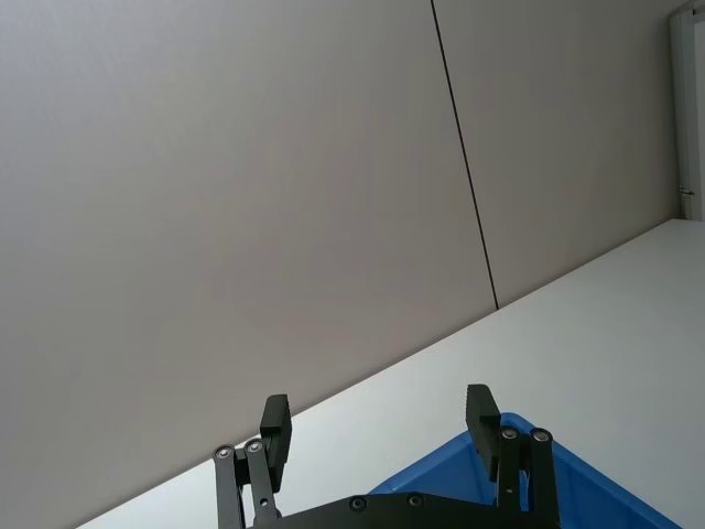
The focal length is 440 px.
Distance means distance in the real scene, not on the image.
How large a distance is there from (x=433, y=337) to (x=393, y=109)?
0.33 metres

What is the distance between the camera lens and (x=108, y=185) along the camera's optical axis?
0.44 m

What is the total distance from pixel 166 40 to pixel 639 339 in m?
0.63

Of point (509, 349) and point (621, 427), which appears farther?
point (509, 349)

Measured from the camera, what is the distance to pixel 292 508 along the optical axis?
42.3 centimetres

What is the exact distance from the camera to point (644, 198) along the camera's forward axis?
78.0 cm

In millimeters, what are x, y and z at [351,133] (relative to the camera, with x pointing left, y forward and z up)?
(3, 545, 156)

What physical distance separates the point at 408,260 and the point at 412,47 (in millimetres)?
280

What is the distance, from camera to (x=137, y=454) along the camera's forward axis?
496 millimetres

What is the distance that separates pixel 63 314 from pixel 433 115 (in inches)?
19.72

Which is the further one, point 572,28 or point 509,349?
point 572,28

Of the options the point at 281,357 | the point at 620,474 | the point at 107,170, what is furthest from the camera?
the point at 281,357

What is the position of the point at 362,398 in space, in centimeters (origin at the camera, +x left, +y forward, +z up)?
(-1.1, 55.7, -18.0)

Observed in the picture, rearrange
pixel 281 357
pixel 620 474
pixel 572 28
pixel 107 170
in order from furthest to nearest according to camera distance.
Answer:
1. pixel 572 28
2. pixel 281 357
3. pixel 107 170
4. pixel 620 474

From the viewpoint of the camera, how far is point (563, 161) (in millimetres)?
690

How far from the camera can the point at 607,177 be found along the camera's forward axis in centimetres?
73.4

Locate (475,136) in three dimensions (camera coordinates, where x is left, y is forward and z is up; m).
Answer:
(-0.173, 0.620, 0.174)

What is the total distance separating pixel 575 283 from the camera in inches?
26.99

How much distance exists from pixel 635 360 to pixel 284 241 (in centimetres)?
42.7

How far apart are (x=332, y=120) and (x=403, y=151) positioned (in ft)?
0.35

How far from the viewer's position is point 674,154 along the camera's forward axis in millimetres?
787

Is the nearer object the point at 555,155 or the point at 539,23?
the point at 539,23

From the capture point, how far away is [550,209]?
0.70 meters
